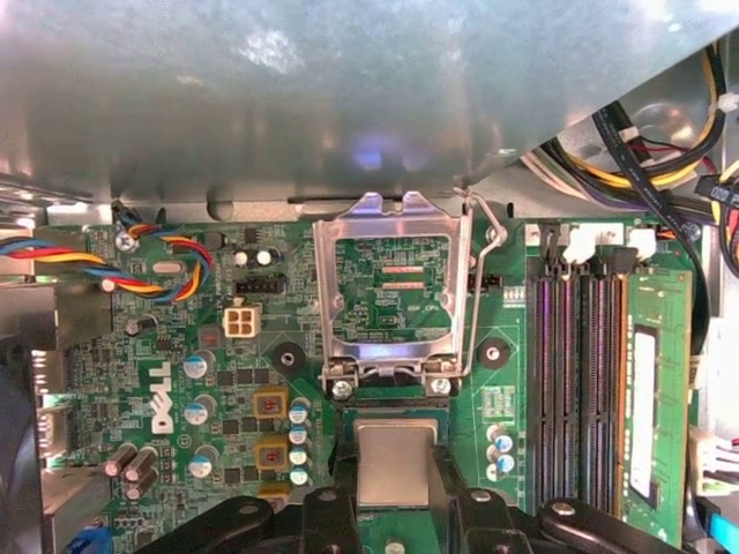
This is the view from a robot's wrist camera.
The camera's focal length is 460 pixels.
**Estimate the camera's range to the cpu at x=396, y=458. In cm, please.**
16.2 cm

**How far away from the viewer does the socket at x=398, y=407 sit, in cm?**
16.4 cm

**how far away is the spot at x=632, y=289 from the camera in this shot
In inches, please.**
6.2 in

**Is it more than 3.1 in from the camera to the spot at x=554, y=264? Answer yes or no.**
yes

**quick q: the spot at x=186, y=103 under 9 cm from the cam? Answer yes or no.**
yes

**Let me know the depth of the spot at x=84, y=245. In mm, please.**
163 mm

